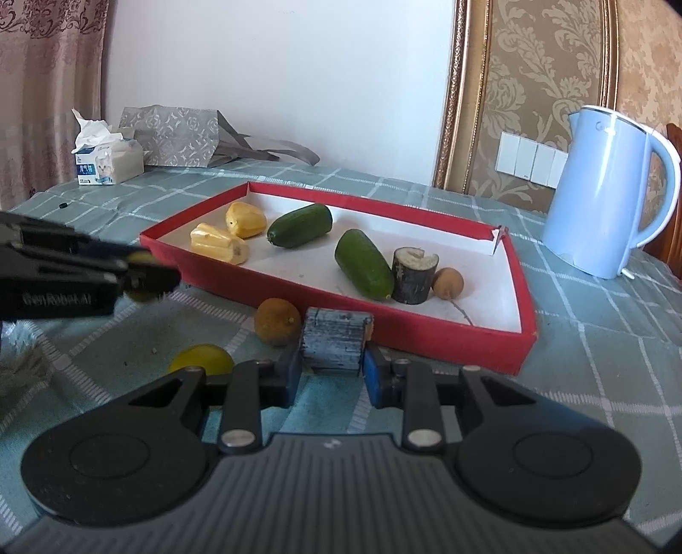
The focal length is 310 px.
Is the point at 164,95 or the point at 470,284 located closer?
the point at 470,284

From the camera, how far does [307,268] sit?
278 millimetres

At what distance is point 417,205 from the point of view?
46.9cm

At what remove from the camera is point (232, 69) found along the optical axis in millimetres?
755

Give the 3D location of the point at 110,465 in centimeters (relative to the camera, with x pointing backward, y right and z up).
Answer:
(-3.9, -4.0, -3.6)

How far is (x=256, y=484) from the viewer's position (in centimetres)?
4.3

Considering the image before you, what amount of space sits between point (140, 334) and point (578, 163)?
54.0 centimetres

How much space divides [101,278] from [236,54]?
2.930ft

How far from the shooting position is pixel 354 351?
0.437 ft

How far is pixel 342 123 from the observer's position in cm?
75.2

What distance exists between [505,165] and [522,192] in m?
0.07

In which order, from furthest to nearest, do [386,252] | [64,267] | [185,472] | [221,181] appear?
[221,181], [386,252], [64,267], [185,472]

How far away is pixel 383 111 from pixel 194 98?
589 mm

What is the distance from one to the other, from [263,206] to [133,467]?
0.38 meters

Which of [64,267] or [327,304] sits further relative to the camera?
[327,304]

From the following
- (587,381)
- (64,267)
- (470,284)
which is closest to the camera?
(64,267)

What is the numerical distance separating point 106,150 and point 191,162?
17.9cm

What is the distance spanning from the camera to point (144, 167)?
23.83 inches

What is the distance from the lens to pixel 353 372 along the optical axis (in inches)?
5.34

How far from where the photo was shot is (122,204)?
15.55 inches

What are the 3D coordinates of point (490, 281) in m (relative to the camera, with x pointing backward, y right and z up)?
(-0.279, 0.154, -0.012)

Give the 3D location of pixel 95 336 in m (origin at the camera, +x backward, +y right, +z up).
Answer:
(-0.176, -0.166, -0.047)

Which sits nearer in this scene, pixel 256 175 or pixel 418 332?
pixel 418 332
